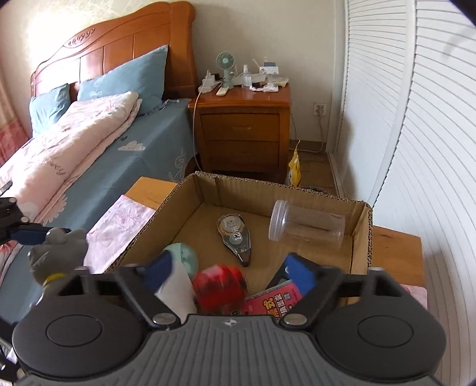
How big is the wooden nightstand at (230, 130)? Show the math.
True span ≈ 46.2 cm
Edges: (194, 129), (289, 134)
Span in the image = √((289 − 194)² + (134 − 129)²) = 95 px
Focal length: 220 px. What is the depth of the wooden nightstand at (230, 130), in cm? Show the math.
Depth = focal length × true span ÷ span in the image = 220 × 46.2 ÷ 95 = 107.0 cm
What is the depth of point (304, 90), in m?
1.159
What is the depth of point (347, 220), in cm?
26.1
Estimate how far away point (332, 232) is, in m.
0.245
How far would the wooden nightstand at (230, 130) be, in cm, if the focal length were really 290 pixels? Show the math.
Depth = focal length × true span ÷ span in the image = 290 × 46.2 ÷ 95 = 141.0 cm
